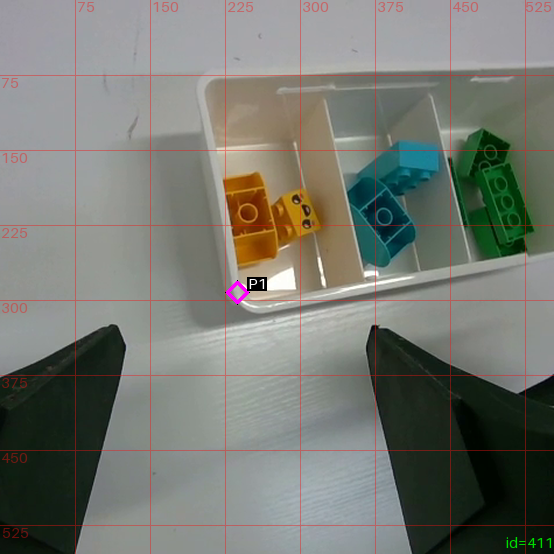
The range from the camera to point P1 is twenty-five centimetres.
